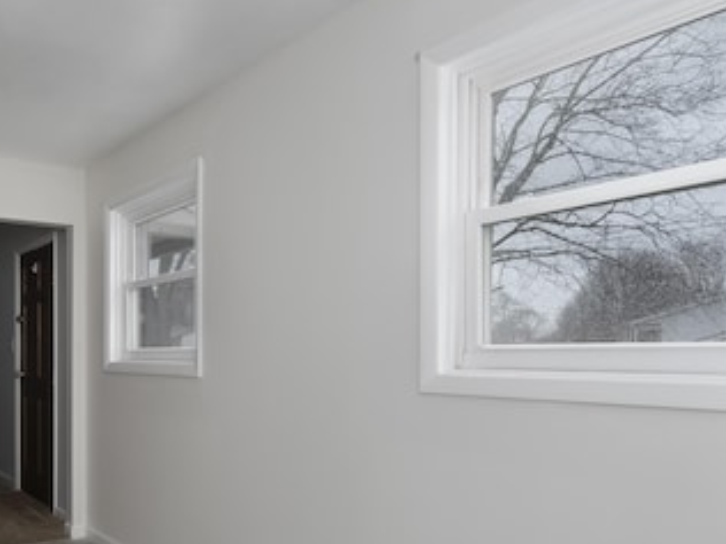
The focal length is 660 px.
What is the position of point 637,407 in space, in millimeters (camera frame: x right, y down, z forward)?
(620, 329, 1699)

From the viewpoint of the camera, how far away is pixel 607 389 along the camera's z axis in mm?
1744

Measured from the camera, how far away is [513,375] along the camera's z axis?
196 cm

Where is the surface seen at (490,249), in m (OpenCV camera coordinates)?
(0.36, -0.06, 2.14)

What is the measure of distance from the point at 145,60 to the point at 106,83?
12.4 inches

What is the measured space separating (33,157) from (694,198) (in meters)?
3.57

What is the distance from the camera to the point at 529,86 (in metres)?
2.14

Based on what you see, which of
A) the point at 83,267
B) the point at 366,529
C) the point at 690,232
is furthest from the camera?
the point at 83,267

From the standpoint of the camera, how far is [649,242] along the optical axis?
6.06ft

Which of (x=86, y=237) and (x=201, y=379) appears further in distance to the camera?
(x=86, y=237)

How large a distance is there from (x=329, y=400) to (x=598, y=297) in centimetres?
96

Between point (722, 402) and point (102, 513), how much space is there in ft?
11.4

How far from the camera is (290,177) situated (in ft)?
8.75

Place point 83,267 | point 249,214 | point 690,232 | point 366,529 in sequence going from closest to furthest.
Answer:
point 690,232, point 366,529, point 249,214, point 83,267

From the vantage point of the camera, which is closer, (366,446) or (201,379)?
(366,446)

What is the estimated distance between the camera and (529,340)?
204 centimetres

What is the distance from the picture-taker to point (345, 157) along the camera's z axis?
2451mm

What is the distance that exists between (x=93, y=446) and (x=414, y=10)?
3.18m

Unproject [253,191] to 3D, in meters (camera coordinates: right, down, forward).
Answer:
(-0.48, -0.34, 2.85)

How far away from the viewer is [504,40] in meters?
2.07

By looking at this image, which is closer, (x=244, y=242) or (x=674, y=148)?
(x=674, y=148)

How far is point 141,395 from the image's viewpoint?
350 centimetres

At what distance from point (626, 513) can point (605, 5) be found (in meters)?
1.24
